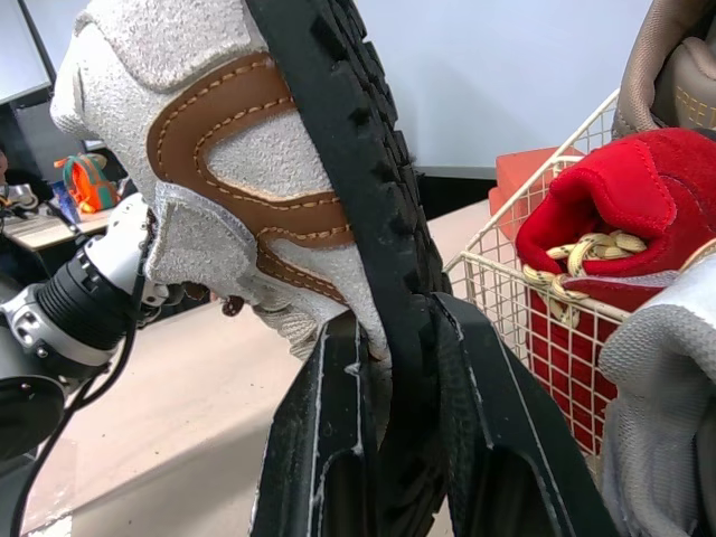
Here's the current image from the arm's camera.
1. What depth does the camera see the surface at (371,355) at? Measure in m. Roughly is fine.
0.09 m
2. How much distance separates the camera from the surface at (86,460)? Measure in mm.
370 mm
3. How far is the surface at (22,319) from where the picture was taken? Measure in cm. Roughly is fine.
26 cm
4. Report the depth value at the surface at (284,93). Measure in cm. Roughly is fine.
8 cm
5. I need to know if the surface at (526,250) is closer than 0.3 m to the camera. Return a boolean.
True
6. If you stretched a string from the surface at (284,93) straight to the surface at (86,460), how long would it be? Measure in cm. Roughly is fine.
41 cm
